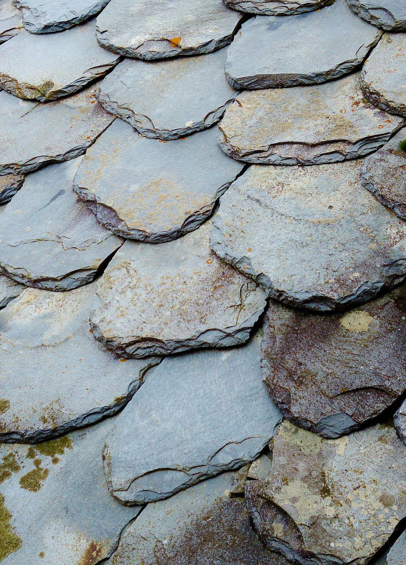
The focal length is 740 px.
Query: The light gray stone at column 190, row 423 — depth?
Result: 93.7 centimetres
